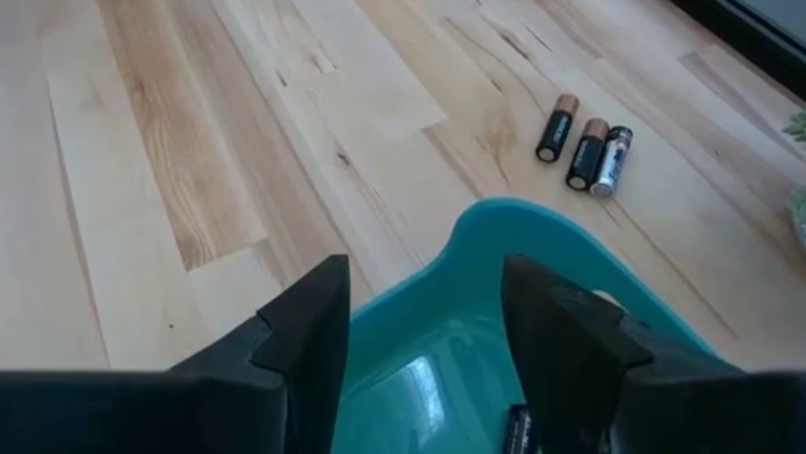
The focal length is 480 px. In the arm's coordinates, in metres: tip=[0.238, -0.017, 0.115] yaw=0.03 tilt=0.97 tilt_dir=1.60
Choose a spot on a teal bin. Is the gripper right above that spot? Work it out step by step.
Teal bin: pixel (430, 395)
Where the gripper would land: (403, 394)
Offset right in the image ≈ 0.012 m
Offset up in the image ≈ 0.000 m
Image right, in the arm's axes = (cos(yaw), sin(yaw)) = (cos(0.03), sin(0.03)) = (1.000, 0.030)
Image up, in the arm's axes = (-sin(yaw), cos(yaw)) = (-0.030, 1.000)
Move = offset right × image right + offset up × image up = 0.012 × (1.000, 0.030) + 0.000 × (-0.030, 1.000) = (0.012, 0.000) m
New position = tip + move = (0.238, -0.017) + (0.012, 0.000) = (0.250, -0.017) m
Distance to move = √(0.012² + 0.000²) = 0.012 m
Lined up (within 0.02 m)? 0.012 < 0.02, so yes
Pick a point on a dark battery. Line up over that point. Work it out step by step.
Dark battery: pixel (580, 178)
Where the gripper would land: (403, 394)
Offset right in the image ≈ 0.101 m
Offset up in the image ≈ 0.113 m
Image right, in the arm's axes = (cos(yaw), sin(yaw)) = (cos(0.03), sin(0.03)) = (1.000, 0.030)
Image up, in the arm's axes = (-sin(yaw), cos(yaw)) = (-0.030, 1.000)
Move = offset right × image right + offset up × image up = 0.101 × (1.000, 0.030) + 0.113 × (-0.030, 1.000) = (0.098, 0.116) m
New position = tip + move = (0.238, -0.017) + (0.098, 0.116) = (0.336, 0.099) m
Distance to move = √(0.098² + 0.116²) = 0.152 m
Lined up before moving (within 0.02 m)? 0.152 ≥ 0.02, so no
